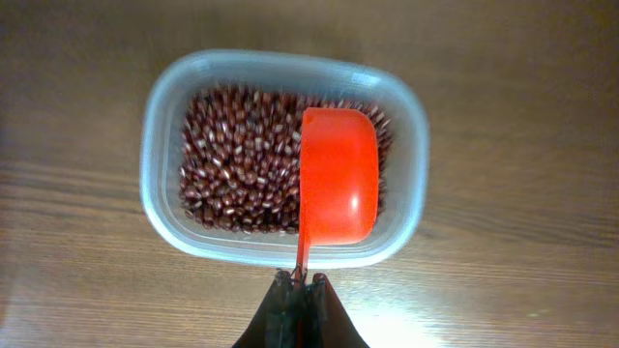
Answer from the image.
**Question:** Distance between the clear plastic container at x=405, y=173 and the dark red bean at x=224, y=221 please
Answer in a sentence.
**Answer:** My estimate is 11.6 centimeters.

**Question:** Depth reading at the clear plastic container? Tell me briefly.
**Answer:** Looks like 19.2 centimeters.

